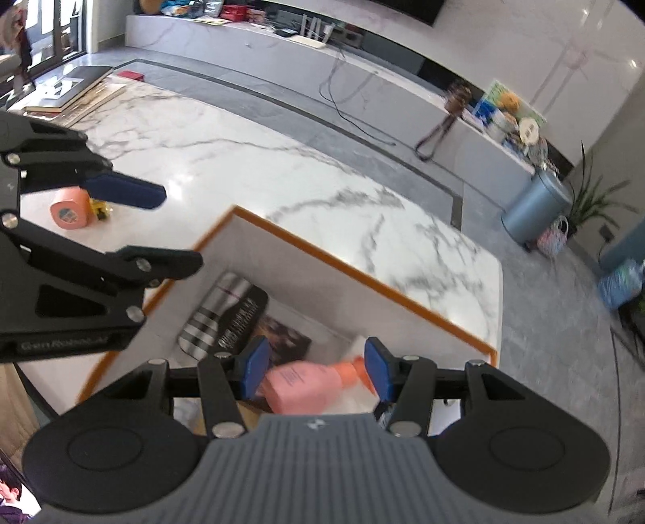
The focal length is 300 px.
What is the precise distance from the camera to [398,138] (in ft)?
4.96

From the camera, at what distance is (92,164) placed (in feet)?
0.38

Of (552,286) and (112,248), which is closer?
(112,248)

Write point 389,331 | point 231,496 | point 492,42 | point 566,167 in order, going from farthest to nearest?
point 566,167 → point 492,42 → point 389,331 → point 231,496

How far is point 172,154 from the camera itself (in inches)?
17.12

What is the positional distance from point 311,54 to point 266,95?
34.3 cm

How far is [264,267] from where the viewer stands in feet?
1.00

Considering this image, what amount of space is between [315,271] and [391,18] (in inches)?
67.74

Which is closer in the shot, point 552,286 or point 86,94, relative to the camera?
point 86,94

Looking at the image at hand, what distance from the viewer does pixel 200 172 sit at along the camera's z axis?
1.405 ft

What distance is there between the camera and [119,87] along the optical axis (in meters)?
0.50

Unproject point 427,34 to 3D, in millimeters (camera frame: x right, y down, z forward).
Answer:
(595, -1290, 1191)

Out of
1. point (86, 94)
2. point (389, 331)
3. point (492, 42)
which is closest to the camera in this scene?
point (389, 331)

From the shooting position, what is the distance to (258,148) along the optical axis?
498 millimetres

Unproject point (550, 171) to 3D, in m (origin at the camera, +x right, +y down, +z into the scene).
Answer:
(1.249, -0.538, 1.203)

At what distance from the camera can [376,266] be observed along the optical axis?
0.42 metres

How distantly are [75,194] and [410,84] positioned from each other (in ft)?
5.36

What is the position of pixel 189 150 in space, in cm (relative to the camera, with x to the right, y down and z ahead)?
(-21.6, -20.3, 44.9)

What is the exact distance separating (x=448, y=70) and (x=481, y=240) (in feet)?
3.28

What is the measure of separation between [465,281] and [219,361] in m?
0.46

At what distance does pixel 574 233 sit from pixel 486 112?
91.2 cm

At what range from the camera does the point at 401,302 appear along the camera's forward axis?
0.852 ft

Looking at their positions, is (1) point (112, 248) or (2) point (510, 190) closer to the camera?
(1) point (112, 248)
